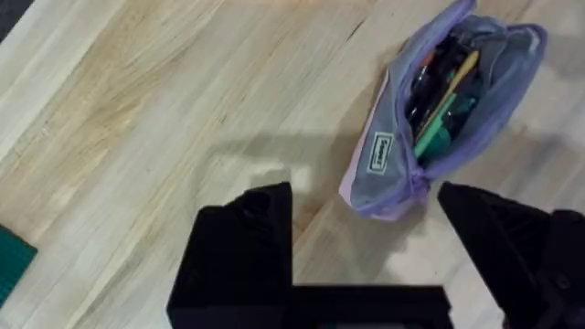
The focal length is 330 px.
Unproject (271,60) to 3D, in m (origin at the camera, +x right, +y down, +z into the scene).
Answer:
(-0.021, -0.120, 0.372)

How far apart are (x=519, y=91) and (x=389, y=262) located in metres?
0.203

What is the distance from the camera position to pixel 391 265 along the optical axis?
359mm

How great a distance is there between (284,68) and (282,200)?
0.235 m

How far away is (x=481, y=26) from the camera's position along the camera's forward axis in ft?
1.053

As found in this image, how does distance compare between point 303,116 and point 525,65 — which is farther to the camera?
point 303,116

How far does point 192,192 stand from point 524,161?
0.363 m

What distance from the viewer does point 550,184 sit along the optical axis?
35.7 centimetres

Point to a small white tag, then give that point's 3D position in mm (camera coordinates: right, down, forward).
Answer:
(381,152), at (84, -14, 304)

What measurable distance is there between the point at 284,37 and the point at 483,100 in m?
0.212

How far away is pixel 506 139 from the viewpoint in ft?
1.181

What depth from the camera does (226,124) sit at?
14.62 inches

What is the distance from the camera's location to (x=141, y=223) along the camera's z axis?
370mm

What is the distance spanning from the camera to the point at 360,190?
31.8cm

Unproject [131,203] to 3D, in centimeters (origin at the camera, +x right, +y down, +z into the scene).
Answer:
(-17.7, 4.0, 37.2)

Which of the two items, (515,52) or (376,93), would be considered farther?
(376,93)

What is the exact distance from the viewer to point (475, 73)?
332 mm
